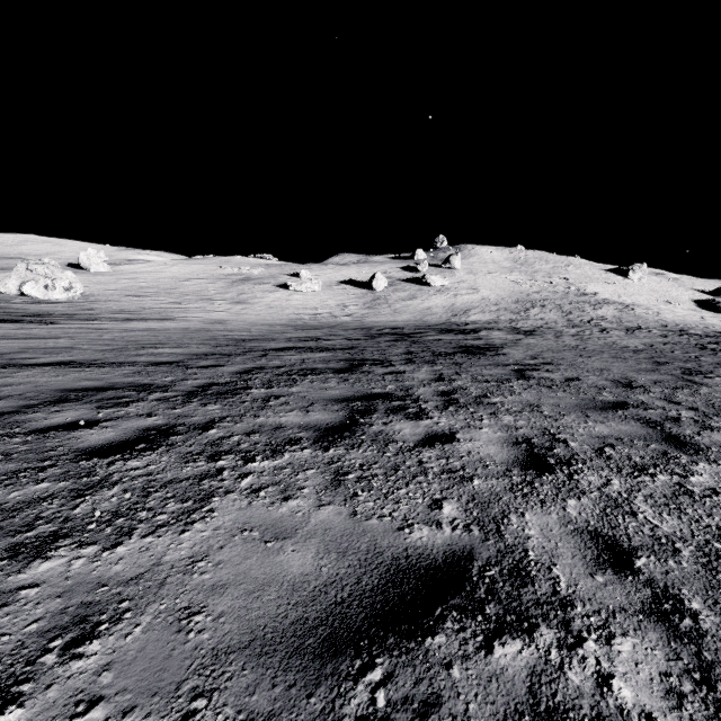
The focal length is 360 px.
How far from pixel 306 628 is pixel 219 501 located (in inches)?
50.6

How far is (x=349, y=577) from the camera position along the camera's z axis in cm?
198

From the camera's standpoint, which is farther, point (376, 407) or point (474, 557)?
point (376, 407)

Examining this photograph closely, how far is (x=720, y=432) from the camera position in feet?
16.1

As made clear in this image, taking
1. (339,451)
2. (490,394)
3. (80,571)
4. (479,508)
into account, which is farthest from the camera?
(490,394)

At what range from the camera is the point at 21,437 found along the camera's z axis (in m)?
3.65

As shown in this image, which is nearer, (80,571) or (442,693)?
(442,693)

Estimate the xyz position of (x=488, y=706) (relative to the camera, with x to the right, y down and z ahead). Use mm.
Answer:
(485, 1314, 1367)

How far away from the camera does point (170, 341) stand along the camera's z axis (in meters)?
12.3

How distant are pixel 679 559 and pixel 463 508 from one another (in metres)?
1.32

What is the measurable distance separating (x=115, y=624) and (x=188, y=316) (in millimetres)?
26853

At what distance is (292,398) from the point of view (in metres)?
5.63

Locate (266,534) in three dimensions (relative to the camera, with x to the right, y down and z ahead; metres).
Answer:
(-0.60, 1.11, 2.30)

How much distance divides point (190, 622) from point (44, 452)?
9.00 ft

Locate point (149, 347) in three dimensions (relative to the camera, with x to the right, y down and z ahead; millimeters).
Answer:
(-6253, -384, 10672)

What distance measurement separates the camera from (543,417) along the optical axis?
519cm

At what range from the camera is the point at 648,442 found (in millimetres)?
4348

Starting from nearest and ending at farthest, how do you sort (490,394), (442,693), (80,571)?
(442,693), (80,571), (490,394)

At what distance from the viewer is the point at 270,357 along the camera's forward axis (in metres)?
9.73

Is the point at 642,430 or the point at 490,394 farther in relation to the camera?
the point at 490,394

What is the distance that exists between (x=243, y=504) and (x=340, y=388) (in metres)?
3.92

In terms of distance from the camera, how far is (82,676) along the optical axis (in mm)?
1401

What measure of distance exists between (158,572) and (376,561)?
1.20 metres
